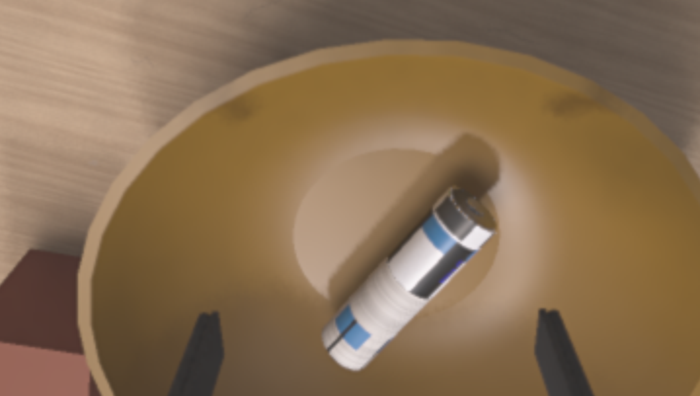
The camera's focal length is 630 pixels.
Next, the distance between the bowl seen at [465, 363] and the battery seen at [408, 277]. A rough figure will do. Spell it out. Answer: two inches
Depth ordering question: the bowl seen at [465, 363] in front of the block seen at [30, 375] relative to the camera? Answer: no
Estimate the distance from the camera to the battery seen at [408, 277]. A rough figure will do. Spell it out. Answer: seven inches
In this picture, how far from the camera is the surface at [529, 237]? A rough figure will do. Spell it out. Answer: eight inches
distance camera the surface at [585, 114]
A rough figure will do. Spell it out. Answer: six inches
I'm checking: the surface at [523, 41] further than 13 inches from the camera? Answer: no
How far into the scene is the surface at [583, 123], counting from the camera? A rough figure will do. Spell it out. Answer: six inches
